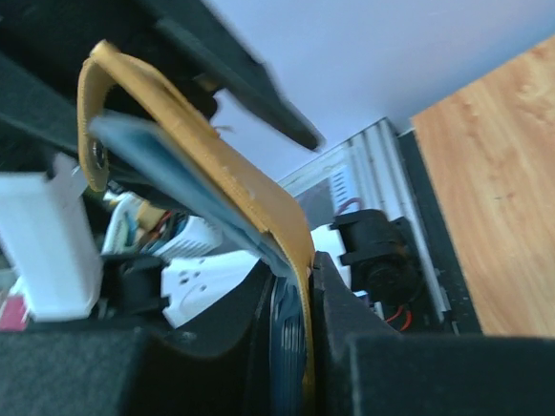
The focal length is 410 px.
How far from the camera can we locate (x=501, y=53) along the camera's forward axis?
0.60m

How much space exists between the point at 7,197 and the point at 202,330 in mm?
276

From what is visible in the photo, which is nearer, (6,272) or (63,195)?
(63,195)

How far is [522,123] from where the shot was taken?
520 millimetres

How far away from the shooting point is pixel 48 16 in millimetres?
150

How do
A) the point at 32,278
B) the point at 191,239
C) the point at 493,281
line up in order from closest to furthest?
the point at 32,278, the point at 493,281, the point at 191,239

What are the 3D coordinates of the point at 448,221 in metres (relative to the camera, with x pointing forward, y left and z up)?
(0.533, -0.230, -0.019)

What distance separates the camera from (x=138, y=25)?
0.541 feet

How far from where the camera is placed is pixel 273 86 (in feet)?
0.48

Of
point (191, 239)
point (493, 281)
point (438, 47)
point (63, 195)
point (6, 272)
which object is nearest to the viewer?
point (63, 195)

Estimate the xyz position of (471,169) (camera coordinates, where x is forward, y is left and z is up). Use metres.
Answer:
(0.544, -0.268, 0.053)

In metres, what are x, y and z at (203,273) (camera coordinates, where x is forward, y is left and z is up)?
(0.442, 0.076, -0.069)

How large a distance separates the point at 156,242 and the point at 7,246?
580 millimetres

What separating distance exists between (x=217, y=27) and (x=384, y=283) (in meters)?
0.35

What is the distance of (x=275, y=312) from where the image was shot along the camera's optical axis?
0.336ft

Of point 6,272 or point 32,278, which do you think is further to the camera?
point 6,272

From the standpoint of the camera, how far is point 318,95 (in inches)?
26.25

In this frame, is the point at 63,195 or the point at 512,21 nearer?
the point at 63,195

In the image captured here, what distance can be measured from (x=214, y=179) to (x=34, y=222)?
270mm

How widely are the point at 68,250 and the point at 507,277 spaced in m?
0.45

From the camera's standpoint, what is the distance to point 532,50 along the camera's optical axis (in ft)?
1.83

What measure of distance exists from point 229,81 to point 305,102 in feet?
1.81

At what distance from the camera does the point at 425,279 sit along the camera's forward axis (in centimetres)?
51.5
